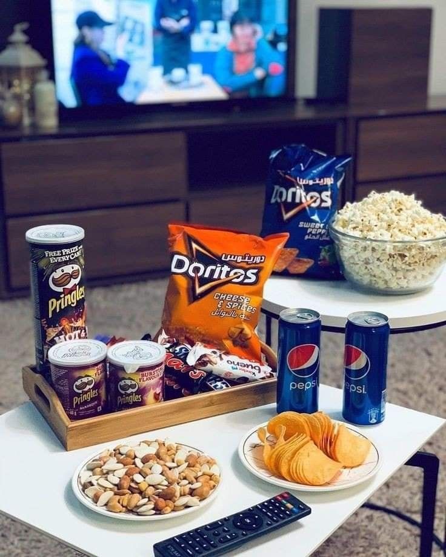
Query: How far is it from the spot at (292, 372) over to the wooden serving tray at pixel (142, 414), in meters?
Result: 0.23
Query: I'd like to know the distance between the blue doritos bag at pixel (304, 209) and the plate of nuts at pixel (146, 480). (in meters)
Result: 0.75
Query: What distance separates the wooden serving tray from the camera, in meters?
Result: 1.85
